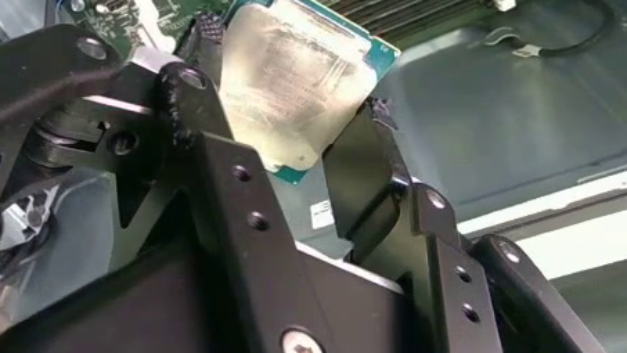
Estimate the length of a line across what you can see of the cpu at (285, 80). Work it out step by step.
Real span ≈ 4.0 cm
Opposite edges: (223, 43), (349, 119)
Apparent span = √((349 − 223)² + (119 − 43)²) = 147 px
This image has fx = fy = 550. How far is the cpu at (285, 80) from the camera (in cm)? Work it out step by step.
Distance from the camera = focal length × real span ÷ apparent span = 550 × 4.0 ÷ 147 = 15.0 cm
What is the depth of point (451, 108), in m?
0.284
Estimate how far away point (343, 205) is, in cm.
13.8
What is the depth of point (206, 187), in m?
0.081
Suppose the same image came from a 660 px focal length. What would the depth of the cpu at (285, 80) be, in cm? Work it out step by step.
Distance from the camera = focal length × real span ÷ apparent span = 660 × 4.0 ÷ 147 = 18.0 cm
